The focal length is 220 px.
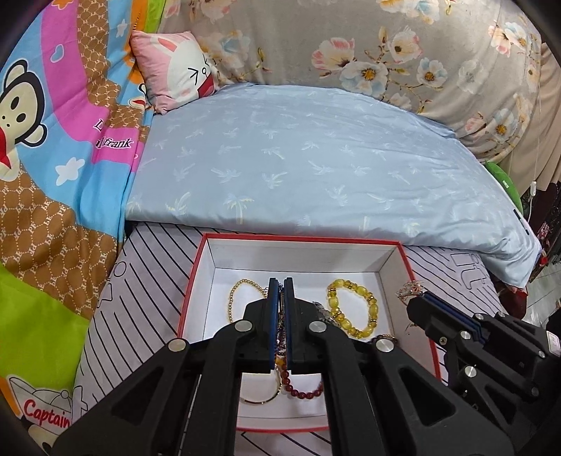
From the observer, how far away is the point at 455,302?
9.34 inches

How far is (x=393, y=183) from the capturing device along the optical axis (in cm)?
37.8

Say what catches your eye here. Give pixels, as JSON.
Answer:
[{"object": "yellow bead bracelet", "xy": [354, 305]}, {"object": "dark red bead bracelet", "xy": [302, 388]}, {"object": "thin gold bead bracelet", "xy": [242, 298]}]

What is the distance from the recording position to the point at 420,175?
0.426 m

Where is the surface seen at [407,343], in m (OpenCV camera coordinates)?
(0.141, 0.128, 0.183)

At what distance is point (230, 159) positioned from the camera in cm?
37.4

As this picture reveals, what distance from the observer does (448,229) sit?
0.303 metres

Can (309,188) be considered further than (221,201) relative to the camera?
Yes

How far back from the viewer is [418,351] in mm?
161

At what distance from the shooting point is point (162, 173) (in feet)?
1.093

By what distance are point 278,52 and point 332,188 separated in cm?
76.1

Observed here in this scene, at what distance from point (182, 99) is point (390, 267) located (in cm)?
77.9

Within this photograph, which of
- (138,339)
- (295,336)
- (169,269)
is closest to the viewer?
(295,336)

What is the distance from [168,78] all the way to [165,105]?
9.9cm

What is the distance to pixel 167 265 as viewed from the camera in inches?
10.07

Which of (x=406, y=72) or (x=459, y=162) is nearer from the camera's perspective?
(x=459, y=162)

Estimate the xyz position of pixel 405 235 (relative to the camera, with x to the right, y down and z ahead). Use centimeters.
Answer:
(19.3, 1.2, 29.2)

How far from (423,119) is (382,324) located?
1053mm
